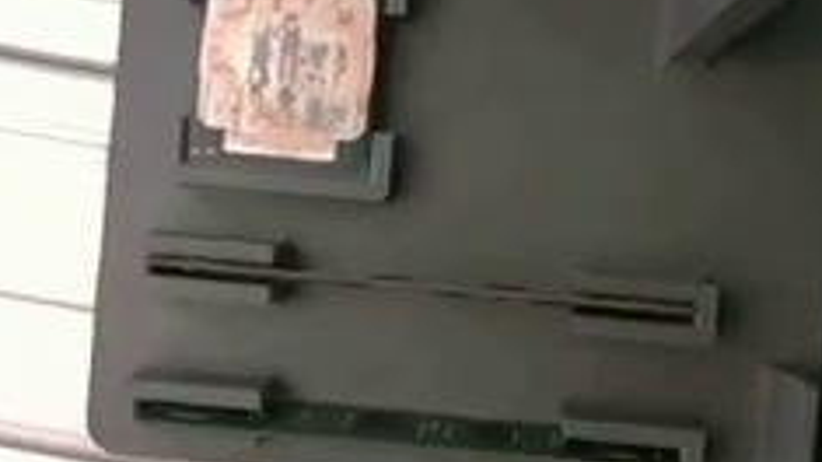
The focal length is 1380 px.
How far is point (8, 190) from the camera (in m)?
0.37
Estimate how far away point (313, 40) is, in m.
0.35
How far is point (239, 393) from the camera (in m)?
0.34
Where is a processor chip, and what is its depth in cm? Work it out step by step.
Pixel: (288, 47)
Edges: (202, 51), (372, 69)
Size in the image = √((372 − 202)² + (69 − 51)²) = 171 px
Actual size ≈ 4.3 cm
Distance from the camera = focal length × actual size ÷ size in the image = 1380 × 4.3 ÷ 171 = 34.7 cm
